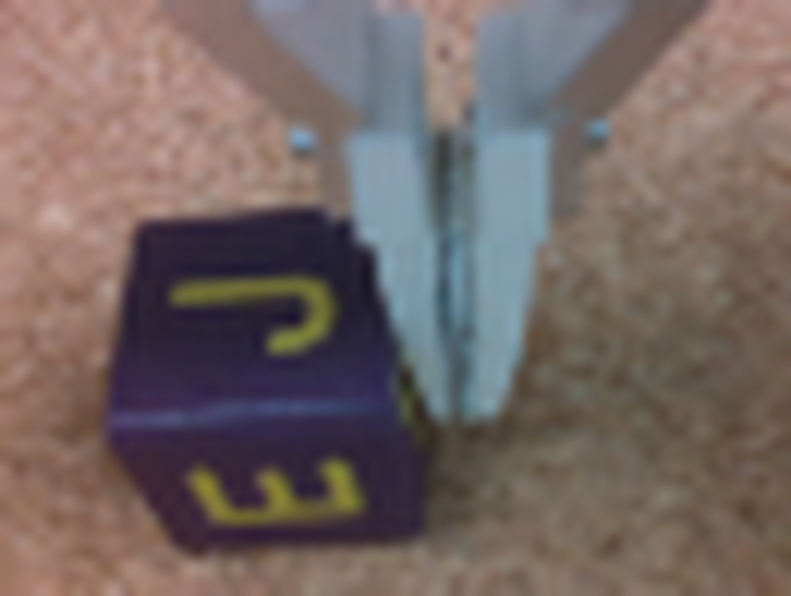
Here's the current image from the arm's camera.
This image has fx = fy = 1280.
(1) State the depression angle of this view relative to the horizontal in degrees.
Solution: 53
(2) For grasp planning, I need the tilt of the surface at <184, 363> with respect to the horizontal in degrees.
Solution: 4
